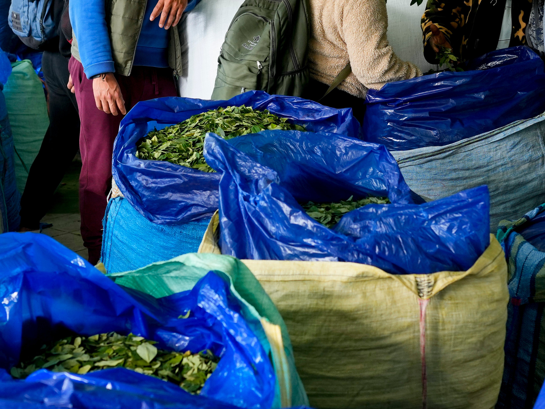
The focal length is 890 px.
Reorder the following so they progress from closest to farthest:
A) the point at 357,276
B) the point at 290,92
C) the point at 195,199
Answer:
the point at 357,276
the point at 195,199
the point at 290,92

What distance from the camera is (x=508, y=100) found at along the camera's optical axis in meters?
2.37

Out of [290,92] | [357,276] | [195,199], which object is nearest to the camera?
[357,276]

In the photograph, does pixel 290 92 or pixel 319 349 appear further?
pixel 290 92

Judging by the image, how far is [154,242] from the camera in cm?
199

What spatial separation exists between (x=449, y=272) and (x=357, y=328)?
166mm

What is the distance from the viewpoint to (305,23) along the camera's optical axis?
240 cm

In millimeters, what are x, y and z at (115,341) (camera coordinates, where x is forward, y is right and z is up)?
(1269, -214, -189)

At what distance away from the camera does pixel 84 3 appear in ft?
8.48

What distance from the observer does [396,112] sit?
235 centimetres

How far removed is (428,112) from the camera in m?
2.34

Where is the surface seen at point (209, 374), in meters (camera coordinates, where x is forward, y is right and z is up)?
(1.18, -0.08, -0.22)

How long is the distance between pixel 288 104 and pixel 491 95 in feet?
1.86

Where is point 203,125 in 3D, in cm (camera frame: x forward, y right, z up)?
(213, -16, 19)

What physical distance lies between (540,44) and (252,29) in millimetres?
815

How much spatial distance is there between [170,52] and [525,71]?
3.69 ft

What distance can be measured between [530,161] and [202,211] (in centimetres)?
96

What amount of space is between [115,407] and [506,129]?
5.26ft

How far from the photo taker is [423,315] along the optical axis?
135 centimetres

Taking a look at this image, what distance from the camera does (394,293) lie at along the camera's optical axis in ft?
4.40

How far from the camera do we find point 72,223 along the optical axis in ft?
12.1

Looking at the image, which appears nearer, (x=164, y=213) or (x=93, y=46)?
(x=164, y=213)

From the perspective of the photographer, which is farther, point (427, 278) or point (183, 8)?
point (183, 8)
